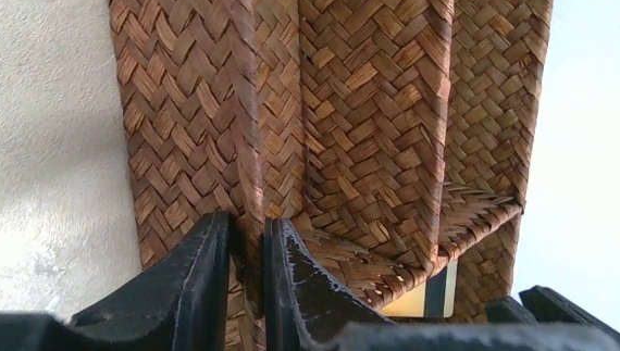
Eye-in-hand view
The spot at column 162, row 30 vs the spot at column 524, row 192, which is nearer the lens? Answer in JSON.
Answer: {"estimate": "spot at column 162, row 30"}
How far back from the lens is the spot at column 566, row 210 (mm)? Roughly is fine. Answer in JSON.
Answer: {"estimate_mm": 498}
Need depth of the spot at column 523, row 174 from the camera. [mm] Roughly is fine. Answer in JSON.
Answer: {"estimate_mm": 266}
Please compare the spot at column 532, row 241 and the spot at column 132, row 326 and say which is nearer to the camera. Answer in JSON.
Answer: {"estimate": "spot at column 132, row 326"}
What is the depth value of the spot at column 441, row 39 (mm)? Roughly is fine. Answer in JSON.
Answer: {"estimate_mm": 175}
